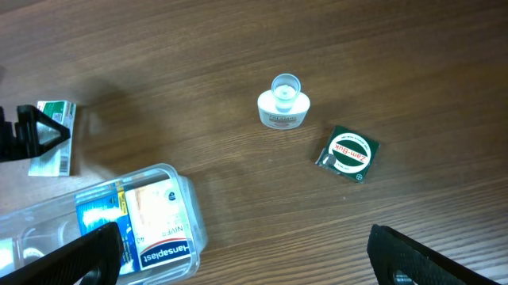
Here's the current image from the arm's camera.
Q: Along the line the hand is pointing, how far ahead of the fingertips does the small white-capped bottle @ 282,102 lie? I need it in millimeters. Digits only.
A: 206
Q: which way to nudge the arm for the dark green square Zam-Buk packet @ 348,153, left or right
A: right
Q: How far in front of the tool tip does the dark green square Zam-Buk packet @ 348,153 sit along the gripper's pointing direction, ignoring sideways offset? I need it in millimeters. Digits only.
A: 247
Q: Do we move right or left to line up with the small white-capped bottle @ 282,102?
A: right
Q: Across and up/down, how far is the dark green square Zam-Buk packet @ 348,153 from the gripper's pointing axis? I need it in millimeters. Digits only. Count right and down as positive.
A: [132, 93]
